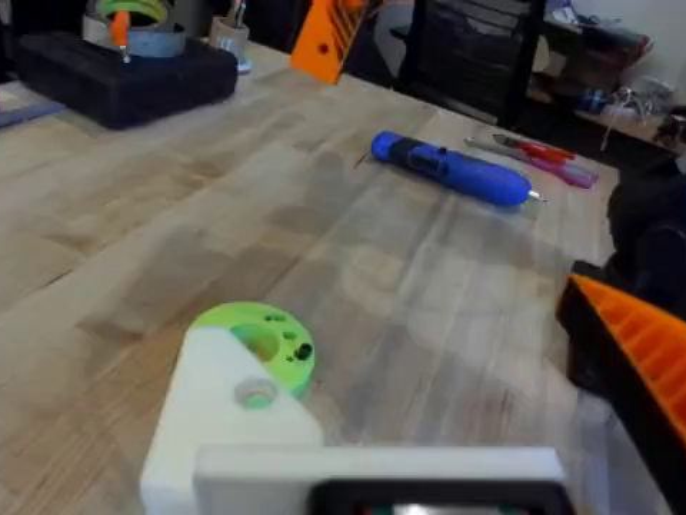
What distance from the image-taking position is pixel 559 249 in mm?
610

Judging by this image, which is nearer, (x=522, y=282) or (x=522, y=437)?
(x=522, y=437)

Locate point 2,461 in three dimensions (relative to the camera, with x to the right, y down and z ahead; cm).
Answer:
(-18.0, 10.7, 26.6)

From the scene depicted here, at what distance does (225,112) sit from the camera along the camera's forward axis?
27.97 inches

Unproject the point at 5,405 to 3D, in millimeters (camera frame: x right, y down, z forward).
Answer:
(-195, 85, 291)

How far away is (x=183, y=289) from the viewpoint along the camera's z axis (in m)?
0.405

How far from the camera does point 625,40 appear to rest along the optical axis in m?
1.771

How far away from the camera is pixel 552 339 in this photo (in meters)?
0.466

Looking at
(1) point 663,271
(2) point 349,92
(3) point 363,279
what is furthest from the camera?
(2) point 349,92

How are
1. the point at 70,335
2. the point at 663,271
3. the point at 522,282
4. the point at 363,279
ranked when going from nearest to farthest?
the point at 70,335 → the point at 663,271 → the point at 363,279 → the point at 522,282

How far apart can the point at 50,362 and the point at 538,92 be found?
1913mm

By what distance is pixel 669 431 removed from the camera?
116mm

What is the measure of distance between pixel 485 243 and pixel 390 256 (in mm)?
128

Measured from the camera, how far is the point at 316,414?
0.340 meters

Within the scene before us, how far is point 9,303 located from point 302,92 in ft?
1.983

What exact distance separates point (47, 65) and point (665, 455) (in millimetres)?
677

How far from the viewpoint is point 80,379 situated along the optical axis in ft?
1.041

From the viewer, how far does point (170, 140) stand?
1.989ft

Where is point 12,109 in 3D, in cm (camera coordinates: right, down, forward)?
(-37.4, -16.7, 57.5)

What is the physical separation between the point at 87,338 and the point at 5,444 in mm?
86

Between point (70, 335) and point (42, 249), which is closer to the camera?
point (70, 335)

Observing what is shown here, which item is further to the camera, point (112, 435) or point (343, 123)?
point (343, 123)

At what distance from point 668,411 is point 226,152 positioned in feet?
1.849
